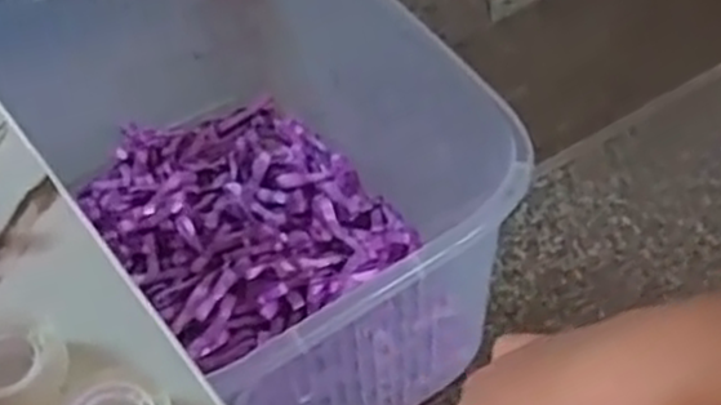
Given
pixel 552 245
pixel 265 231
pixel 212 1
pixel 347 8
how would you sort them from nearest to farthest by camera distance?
1. pixel 265 231
2. pixel 347 8
3. pixel 552 245
4. pixel 212 1

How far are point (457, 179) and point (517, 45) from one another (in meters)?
0.67

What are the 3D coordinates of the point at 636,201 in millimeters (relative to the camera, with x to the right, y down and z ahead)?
(405, -1, 1445)

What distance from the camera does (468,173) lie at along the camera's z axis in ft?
3.44

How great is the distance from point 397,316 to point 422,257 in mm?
212

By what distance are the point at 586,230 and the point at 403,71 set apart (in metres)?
0.49

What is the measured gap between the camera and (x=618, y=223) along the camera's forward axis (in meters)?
1.42

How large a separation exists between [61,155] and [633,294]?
1001mm

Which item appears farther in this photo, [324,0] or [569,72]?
[569,72]

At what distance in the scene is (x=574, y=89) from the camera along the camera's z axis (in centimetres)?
158.8

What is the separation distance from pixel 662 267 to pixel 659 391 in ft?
3.72

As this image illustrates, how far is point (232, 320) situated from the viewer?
836 mm

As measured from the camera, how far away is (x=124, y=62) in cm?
174.2

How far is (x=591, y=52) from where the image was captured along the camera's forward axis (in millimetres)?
1654

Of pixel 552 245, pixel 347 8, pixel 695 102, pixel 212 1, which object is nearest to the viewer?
pixel 347 8

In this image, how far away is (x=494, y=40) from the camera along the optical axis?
1686 mm

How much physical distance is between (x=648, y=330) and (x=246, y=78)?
152.6 centimetres

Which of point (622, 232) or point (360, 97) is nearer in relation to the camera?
point (360, 97)

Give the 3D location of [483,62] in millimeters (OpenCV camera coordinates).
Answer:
(207, -236, 1671)

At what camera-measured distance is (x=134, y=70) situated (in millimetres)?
1751

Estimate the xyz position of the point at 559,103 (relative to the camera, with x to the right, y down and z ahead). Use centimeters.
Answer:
(31.6, -15.7, 157.2)

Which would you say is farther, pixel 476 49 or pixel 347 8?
pixel 476 49

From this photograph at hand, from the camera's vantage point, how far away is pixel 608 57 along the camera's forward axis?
1642 mm
